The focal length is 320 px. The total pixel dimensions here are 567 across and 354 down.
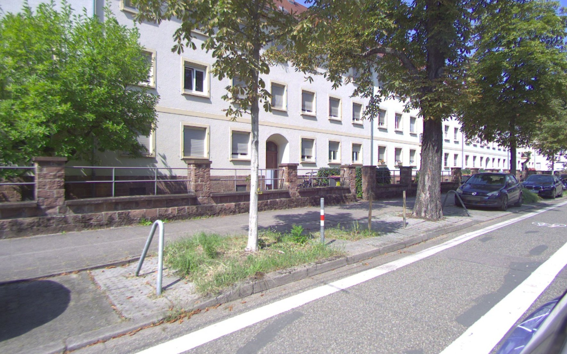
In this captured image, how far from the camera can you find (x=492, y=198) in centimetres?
1252

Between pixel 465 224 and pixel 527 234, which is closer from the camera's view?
pixel 527 234

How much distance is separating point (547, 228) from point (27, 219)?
1222cm

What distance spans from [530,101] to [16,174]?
853 inches

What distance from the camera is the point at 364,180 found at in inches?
598

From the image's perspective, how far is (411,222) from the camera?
334 inches

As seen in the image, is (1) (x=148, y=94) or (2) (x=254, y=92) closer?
(2) (x=254, y=92)

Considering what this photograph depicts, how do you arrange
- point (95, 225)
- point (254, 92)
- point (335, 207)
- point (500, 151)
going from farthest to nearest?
point (500, 151), point (335, 207), point (95, 225), point (254, 92)

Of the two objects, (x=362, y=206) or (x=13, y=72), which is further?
(x=362, y=206)

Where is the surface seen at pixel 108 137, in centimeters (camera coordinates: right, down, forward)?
(-505, -111, 898)

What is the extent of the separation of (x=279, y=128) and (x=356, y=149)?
8114mm

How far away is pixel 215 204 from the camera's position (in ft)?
30.7

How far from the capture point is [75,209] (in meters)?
7.01

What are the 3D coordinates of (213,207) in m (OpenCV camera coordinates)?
(-2.06, 0.86, 9.31)

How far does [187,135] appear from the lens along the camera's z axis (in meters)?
15.3

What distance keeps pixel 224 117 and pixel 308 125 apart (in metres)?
6.34

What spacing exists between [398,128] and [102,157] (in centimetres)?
2388

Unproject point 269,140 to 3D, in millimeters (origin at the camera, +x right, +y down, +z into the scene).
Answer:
(-898, -2176, 19451)

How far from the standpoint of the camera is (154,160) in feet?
46.2

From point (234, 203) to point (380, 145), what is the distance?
19.8 meters

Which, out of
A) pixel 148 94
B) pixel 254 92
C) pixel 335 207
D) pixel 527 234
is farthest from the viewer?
pixel 148 94

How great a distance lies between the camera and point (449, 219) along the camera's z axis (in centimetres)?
887

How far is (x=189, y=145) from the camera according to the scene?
604 inches
